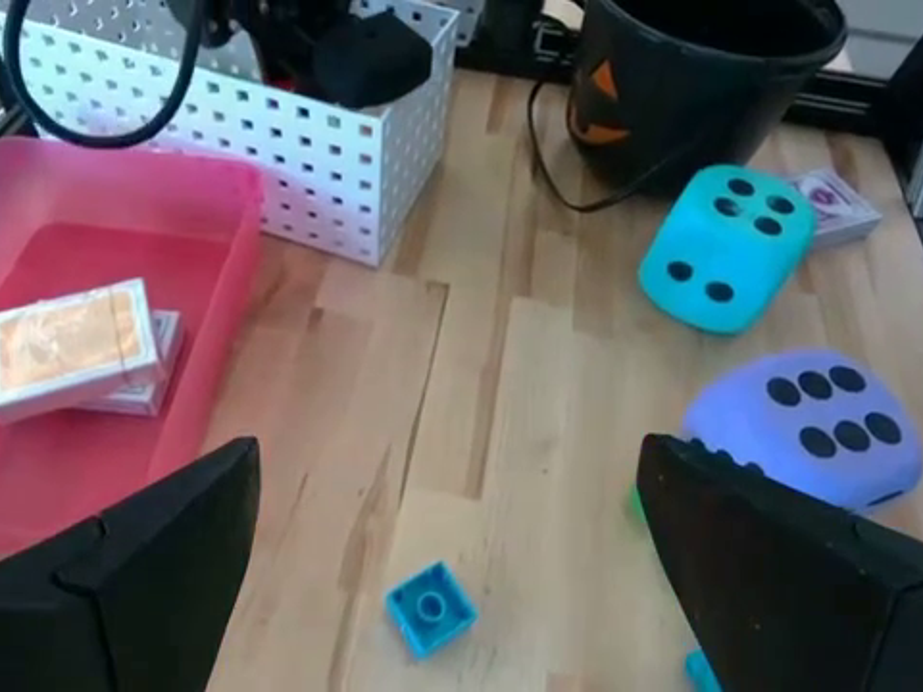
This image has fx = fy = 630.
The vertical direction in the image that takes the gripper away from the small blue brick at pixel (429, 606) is up.
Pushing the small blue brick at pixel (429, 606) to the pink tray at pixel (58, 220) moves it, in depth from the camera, farther
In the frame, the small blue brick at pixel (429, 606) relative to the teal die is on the left.
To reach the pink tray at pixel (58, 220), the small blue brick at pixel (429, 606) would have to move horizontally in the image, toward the left.
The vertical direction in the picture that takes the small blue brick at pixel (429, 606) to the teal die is up.
